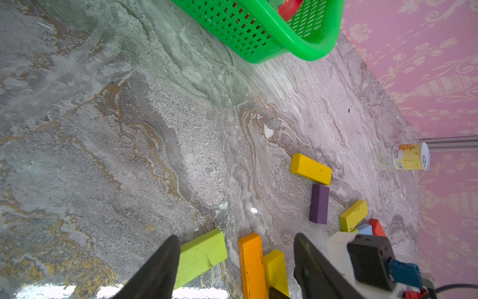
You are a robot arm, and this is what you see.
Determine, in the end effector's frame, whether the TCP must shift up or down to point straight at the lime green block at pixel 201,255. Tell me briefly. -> Shift down.
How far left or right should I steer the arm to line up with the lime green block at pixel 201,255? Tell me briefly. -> I'd say 37 mm left.
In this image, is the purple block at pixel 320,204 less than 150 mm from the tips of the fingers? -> no
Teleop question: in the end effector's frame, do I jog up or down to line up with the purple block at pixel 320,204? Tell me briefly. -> Shift down.
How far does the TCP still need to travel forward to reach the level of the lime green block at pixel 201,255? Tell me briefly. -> About 47 mm along the axis.
